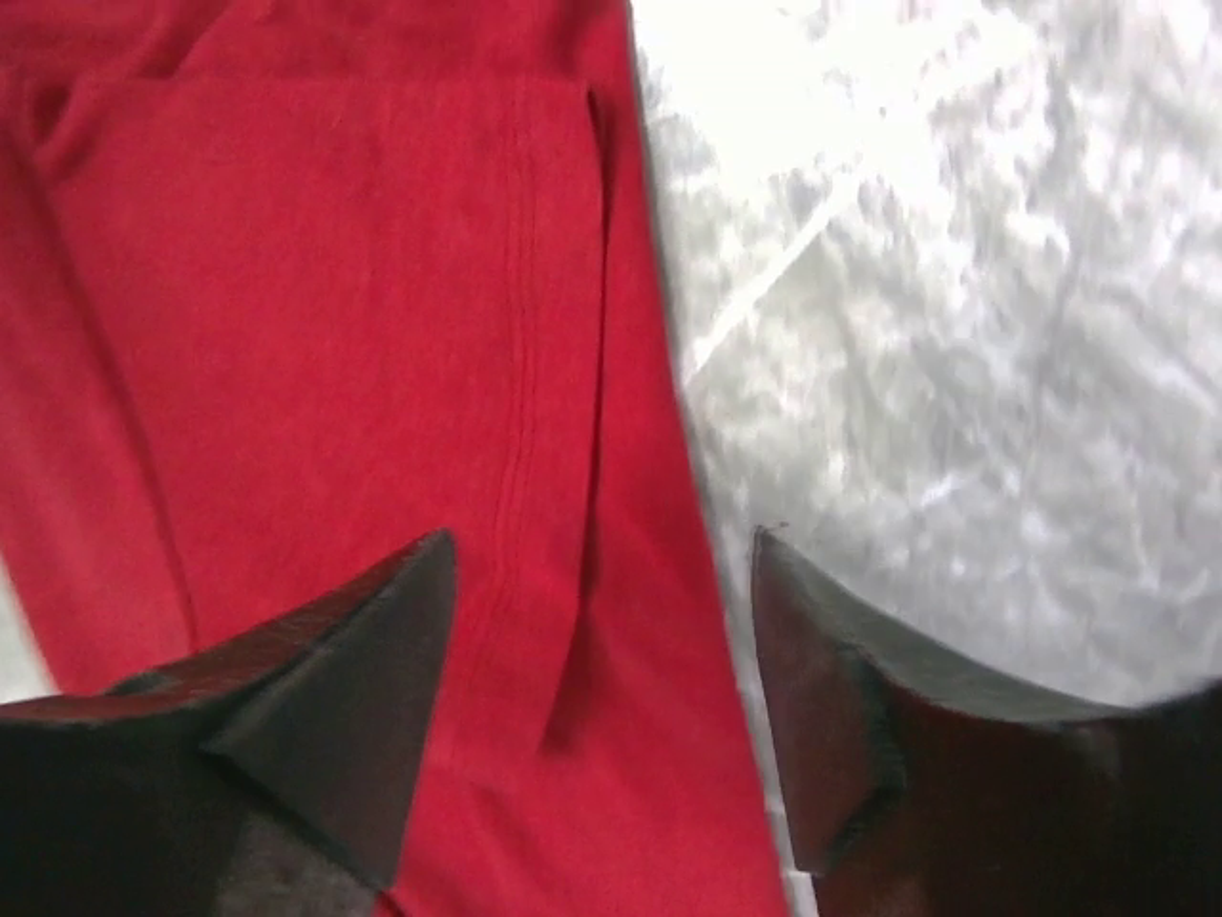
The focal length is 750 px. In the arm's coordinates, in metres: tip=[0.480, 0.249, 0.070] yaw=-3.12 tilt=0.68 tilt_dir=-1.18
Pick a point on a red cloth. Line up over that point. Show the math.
Red cloth: pixel (333, 310)
Where the gripper would land: (655, 487)
Offset right in the image ~ -0.091 m
Offset up in the image ~ 0.042 m
Image right, in the arm's axes = (cos(yaw), sin(yaw)) = (cos(-3.12), sin(-3.12)) = (-1.000, -0.022)
Image up, in the arm's axes = (-sin(yaw), cos(yaw)) = (0.022, -1.000)
Move = offset right * image right + offset up * image up = -0.091 * (-1.000, -0.022) + 0.042 * (0.022, -1.000) = (0.092, -0.040) m
Target = tip + move = (0.480, 0.249) + (0.092, -0.040) = (0.572, 0.209) m
Distance to move = sqrt(0.092**2 + (-0.040)**2) = 0.100 m
Lined up before moving (within 0.02 m)? 0.100 >= 0.02, so no
